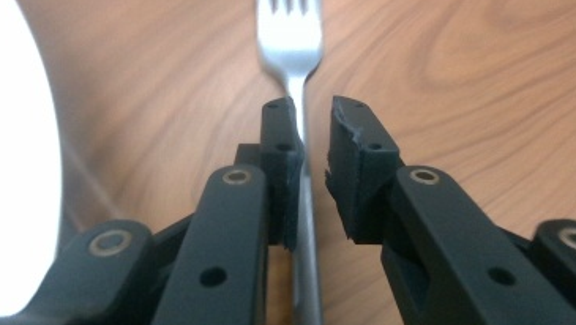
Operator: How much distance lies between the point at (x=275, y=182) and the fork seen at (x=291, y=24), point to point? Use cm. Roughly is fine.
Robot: About 7 centimeters
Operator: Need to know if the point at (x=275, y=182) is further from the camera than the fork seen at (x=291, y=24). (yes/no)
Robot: No
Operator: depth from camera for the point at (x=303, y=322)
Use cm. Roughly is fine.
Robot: About 11 centimeters
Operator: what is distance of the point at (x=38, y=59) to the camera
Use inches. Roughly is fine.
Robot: About 3 inches
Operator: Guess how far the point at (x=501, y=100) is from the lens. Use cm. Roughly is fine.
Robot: About 14 centimeters
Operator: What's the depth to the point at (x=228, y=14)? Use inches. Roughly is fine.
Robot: About 5 inches
